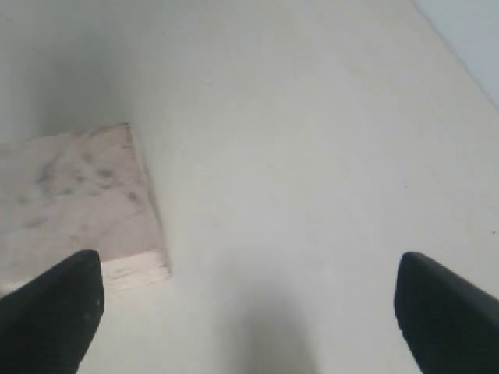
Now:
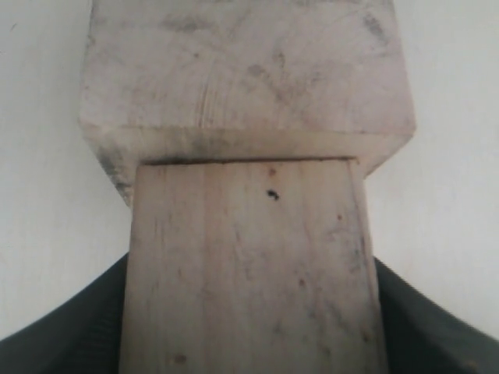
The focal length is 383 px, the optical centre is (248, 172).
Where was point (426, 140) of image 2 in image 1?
[233, 186]
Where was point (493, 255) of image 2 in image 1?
[286, 240]
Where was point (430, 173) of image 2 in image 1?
[240, 205]
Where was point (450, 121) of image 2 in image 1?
[245, 169]
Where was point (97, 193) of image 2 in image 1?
hidden
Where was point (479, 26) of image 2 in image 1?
[250, 102]
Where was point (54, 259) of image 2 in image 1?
hidden
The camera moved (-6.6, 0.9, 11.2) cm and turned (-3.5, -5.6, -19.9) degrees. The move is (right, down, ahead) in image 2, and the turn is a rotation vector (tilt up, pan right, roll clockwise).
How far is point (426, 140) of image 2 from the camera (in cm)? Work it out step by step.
In image 1: (233, 186)
Lens distortion: small
Corrected for the turn = (233, 186) rotated by (3.5, 5.6, 19.9) degrees = (270, 164)
Disparity in x = 270 - 426 = -156 px
Pixels from centre = 270 - 248 = 22 px
Depth = (focal length * move right - pixels from centre * move ahead) / disparity = (383 * (-6.6) - 22 * 11.2) / (-156) = (-2527.8 - 246.4) / (-156) = -2774.2 / (-156) = 17.8 cm
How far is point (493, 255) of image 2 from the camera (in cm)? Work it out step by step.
In image 1: (286, 240)
Lens distortion: small
Corrected for the turn = (286, 240) rotated by (3.5, 5.6, 19.9) degrees = (301, 232)
Disparity in x = 301 - 493 = -192 px
Pixels from centre = 301 - 248 = 53 px
Depth = (focal length * move right - pixels from centre * move ahead) / disparity = (383 * (-6.6) - 53 * 11.2) / (-192) = (-2527.8 - 593.6) / (-192) = -3121.4 / (-192) = 16.3 cm
